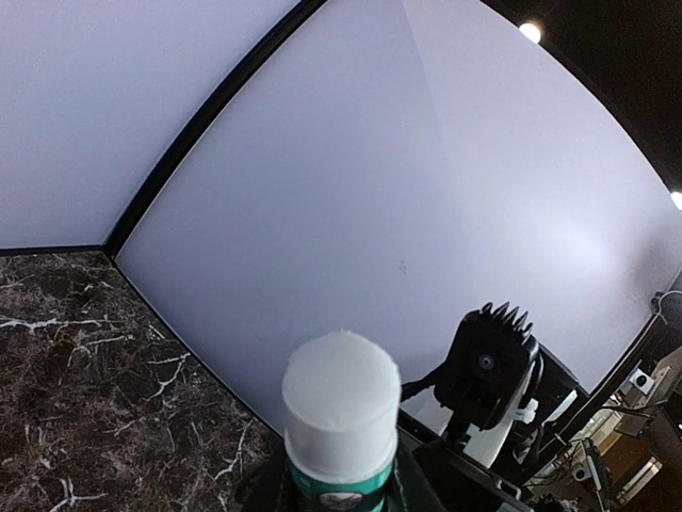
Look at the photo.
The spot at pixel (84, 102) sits 431 millimeters from the camera.
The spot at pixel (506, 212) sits 630 millimeters from the camera.
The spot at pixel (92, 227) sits 651 millimeters from the camera.
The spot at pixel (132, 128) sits 565 millimeters from the camera.
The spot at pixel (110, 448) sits 354 millimeters from the camera.
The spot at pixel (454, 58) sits 629 millimeters from the camera.
